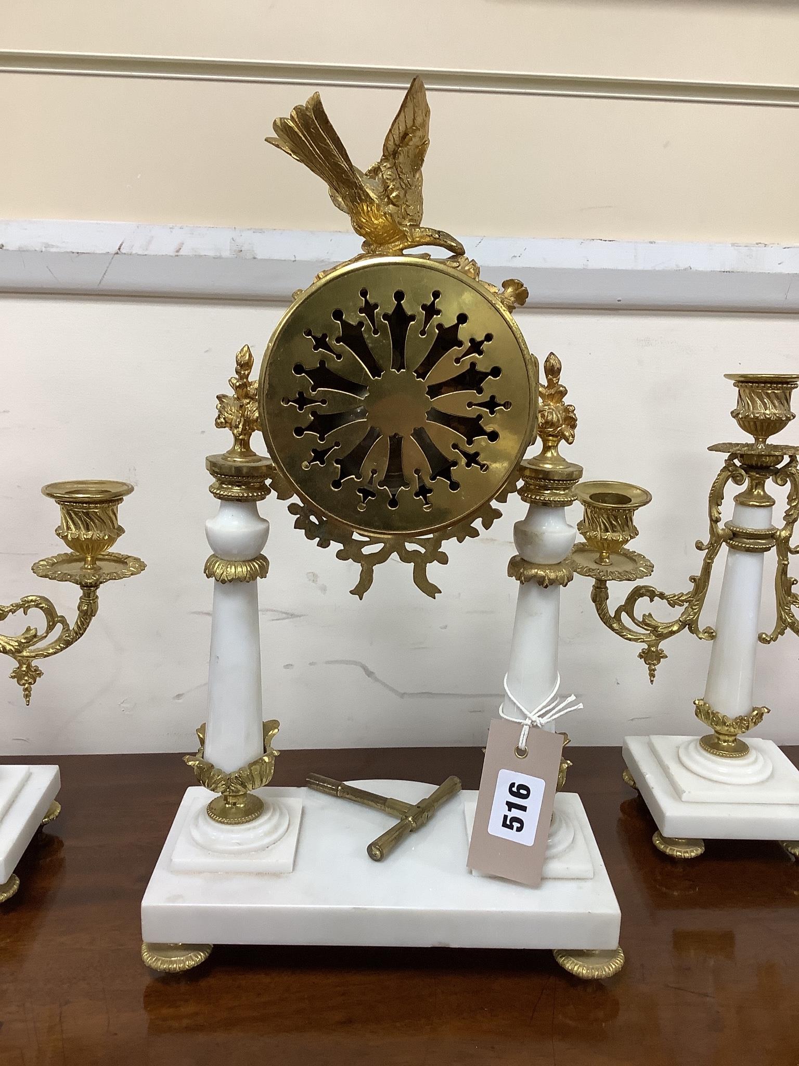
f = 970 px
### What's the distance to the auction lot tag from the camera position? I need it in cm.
48.9

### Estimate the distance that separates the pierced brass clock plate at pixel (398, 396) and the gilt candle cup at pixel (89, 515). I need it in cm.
17.7

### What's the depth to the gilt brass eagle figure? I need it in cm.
45.1

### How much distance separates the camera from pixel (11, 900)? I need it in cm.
51.3

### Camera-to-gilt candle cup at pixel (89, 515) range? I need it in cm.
50.4

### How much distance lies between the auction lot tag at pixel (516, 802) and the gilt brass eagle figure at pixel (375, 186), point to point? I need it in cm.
30.6

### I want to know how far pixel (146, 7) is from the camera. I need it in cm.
58.0

